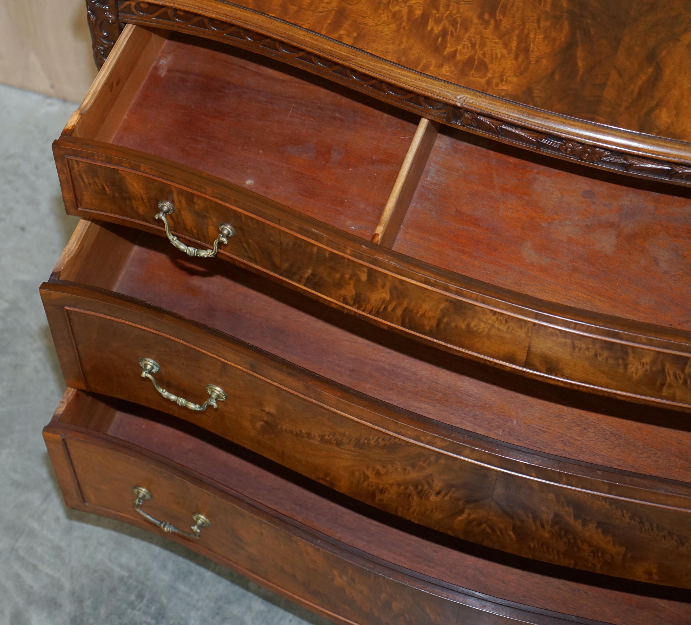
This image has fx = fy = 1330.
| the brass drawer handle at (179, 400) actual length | 11.0 centimeters |
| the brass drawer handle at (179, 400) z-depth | 165.1 centimeters |
